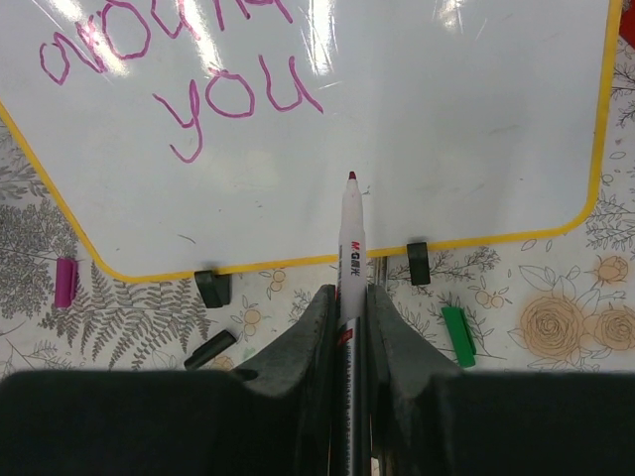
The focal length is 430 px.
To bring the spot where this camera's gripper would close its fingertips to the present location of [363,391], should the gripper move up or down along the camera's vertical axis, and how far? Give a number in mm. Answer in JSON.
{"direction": "down", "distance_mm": 18}

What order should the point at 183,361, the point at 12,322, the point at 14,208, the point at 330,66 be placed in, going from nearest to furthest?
the point at 330,66, the point at 183,361, the point at 12,322, the point at 14,208

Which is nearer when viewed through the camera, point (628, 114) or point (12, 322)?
point (628, 114)

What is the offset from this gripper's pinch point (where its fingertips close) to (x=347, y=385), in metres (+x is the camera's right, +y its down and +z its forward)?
(-0.005, 0.016, -0.043)

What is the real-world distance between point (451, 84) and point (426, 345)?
0.177 metres

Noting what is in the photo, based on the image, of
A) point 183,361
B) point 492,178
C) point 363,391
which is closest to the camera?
point 363,391

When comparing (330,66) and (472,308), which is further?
(472,308)

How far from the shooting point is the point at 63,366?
36.4 centimetres

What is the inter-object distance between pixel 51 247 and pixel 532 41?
1.326ft

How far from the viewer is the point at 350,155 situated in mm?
256

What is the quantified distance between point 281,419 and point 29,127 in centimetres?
30.1

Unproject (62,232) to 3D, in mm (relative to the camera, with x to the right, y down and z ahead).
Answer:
(-224, -5, 395)

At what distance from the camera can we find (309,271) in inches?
12.88

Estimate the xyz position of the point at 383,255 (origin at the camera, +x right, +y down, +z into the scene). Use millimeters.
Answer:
(46, 12, 296)

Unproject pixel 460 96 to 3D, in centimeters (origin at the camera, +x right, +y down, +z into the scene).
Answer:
(7.8, -7.7, 22.7)

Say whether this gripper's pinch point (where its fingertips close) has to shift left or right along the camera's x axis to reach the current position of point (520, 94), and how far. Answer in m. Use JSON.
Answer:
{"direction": "right", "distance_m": 0.097}

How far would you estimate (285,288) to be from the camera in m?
0.329

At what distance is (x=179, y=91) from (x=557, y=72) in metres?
0.206

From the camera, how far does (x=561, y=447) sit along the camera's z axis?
2.9 centimetres

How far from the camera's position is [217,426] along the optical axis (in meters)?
0.035

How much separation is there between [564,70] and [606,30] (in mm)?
25

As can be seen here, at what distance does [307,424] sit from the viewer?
6.3 cm

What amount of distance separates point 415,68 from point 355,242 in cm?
12.1

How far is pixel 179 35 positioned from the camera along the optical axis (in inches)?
9.18

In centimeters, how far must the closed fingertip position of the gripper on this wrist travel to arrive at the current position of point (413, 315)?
16.4

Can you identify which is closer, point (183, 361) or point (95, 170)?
point (95, 170)

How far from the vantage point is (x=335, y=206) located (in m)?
0.278
